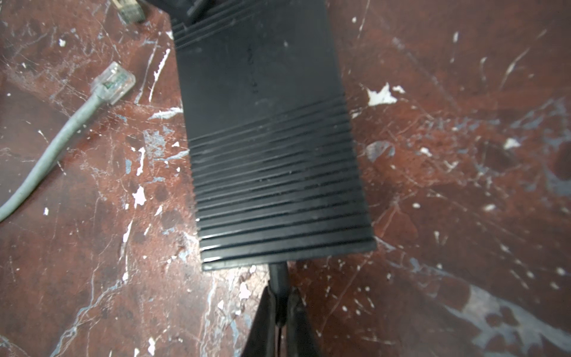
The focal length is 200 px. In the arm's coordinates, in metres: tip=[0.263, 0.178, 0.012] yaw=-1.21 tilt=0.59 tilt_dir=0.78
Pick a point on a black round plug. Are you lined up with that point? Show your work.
Black round plug: pixel (278, 275)
Spot straight below the gripper: (279, 289)
Gap right in the image ≈ 0.003 m
Gap up in the image ≈ 0.012 m
Image right, in the arm's axes = (cos(yaw), sin(yaw)) = (cos(-1.21), sin(-1.21)) = (0.353, -0.936)
Image up, in the arm's axes = (-sin(yaw), cos(yaw)) = (0.936, 0.353)
Move = gap right * image right + gap up * image up = 0.003 * (0.353, -0.936) + 0.012 * (0.936, 0.353) = (0.012, 0.001) m
Target = tip + move = (0.263, 0.178) + (0.012, 0.001) = (0.275, 0.179) m
Length of the move = sqrt(0.012^2 + 0.001^2) = 0.012 m
Lined up (within 0.02 m)? 0.012 < 0.02, so yes
